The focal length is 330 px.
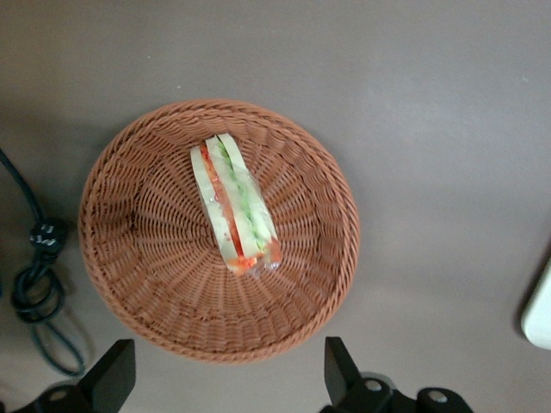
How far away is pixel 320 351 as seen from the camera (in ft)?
1.44

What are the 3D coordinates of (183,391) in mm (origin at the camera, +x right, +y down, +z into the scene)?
(-129, 248, 456)

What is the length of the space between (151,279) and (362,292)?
0.26 m

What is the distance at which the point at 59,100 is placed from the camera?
364 millimetres

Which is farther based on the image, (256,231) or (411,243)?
(411,243)

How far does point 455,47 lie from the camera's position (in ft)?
1.14

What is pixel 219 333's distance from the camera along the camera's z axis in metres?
0.39

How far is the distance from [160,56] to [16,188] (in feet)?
0.75

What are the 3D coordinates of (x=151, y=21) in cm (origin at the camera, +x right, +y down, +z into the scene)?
(-13.1, -19.6, 34.4)

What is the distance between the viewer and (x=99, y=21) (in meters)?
0.34

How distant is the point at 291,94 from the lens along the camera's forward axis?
36.0cm

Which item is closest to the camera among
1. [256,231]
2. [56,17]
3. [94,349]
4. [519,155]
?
[256,231]

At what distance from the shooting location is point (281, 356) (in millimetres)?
441

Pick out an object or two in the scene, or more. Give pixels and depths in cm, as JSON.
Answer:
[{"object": "sandwich", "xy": [234, 204], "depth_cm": 29.9}, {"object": "basket", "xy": [139, 259], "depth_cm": 39.1}]

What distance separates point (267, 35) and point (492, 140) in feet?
0.89

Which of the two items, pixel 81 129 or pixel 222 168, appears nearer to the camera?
pixel 222 168

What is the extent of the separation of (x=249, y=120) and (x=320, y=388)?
363mm

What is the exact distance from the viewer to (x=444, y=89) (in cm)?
35.8
